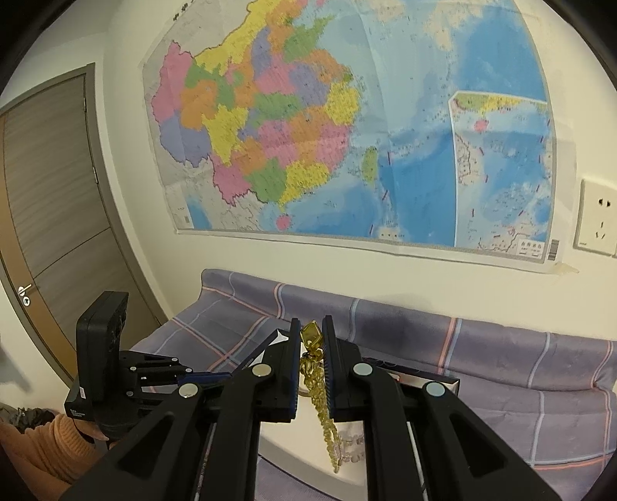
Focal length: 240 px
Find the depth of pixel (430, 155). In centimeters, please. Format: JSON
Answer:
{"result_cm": 22.2}
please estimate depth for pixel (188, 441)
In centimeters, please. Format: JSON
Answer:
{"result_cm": 4.4}
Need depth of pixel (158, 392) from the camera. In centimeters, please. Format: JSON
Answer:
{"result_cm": 26.1}
